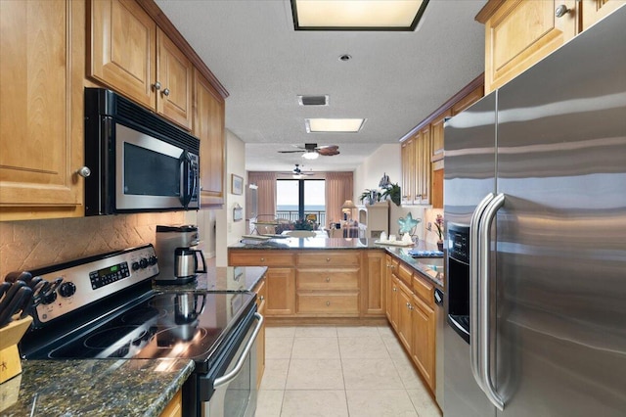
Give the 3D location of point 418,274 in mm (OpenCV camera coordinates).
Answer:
(780, 490, 2469)

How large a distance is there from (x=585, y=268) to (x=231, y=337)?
113 cm

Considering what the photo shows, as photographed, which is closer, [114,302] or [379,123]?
[114,302]

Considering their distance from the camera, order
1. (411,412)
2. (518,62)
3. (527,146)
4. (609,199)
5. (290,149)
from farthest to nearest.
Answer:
(290,149) → (411,412) → (518,62) → (527,146) → (609,199)

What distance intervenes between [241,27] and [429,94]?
1668mm

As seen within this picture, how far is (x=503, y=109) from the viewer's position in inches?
39.8

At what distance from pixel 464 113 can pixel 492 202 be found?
48 centimetres

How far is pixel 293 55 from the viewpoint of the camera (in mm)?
2053

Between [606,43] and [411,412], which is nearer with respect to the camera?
[606,43]

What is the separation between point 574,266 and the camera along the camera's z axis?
721mm

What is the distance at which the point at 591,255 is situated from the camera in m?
0.68

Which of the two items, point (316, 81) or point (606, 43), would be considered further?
point (316, 81)

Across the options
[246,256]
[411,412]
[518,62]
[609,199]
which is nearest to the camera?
[609,199]

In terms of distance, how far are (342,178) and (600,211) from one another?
11468 millimetres

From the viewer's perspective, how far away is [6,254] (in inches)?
43.9

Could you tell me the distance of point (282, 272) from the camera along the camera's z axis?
11.8 feet

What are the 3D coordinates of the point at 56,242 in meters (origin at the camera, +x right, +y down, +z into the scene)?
(-1.02, 0.13, 1.32)

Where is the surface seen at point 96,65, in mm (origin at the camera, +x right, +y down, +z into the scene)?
(-731, -483, 1122)

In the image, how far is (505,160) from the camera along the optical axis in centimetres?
98

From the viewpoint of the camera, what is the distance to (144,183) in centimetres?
136

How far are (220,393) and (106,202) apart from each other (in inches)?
29.8

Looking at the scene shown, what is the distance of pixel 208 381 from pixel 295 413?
54.2 inches

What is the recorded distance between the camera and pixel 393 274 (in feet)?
10.7
